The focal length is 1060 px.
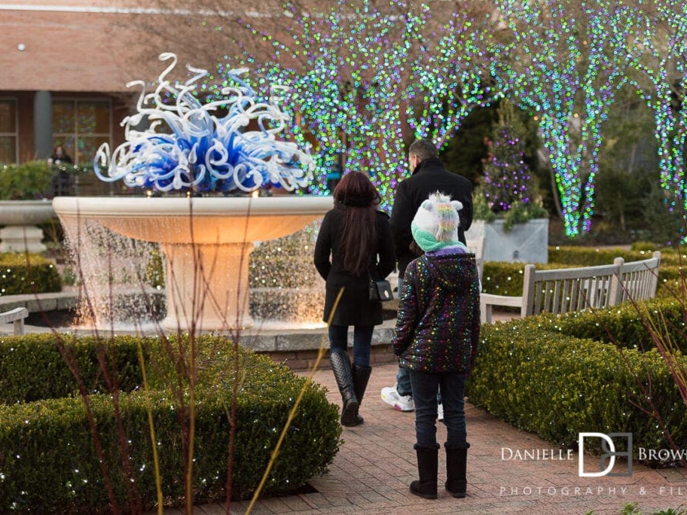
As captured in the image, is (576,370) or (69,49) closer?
(576,370)

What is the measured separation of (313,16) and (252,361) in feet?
45.9

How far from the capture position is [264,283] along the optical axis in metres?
11.3

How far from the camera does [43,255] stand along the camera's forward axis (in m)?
18.4

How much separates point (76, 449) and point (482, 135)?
21.7 meters

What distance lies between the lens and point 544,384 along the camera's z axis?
576 centimetres

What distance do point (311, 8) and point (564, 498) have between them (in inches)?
605

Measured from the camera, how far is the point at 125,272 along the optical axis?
12434 mm

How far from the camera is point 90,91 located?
101ft

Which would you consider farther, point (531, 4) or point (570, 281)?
point (531, 4)

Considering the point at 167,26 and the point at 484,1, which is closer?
the point at 484,1

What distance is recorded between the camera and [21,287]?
1143 centimetres

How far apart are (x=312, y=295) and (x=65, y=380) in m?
3.99

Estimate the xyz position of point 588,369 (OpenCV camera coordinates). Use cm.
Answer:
(126, 57, 546)

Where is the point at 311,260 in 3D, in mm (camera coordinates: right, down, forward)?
(-314, 26, 10411)

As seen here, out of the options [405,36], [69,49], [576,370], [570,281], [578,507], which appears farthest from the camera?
[69,49]

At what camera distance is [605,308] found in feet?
24.3

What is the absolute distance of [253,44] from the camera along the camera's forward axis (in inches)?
833

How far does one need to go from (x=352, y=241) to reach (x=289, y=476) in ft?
5.38

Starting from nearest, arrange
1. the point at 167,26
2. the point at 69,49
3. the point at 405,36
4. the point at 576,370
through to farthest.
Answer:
the point at 576,370 → the point at 405,36 → the point at 167,26 → the point at 69,49

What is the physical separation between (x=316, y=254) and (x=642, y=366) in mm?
1941

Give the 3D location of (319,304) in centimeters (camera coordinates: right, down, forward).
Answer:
(-23, 44, 991)

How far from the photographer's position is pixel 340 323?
6.13 metres
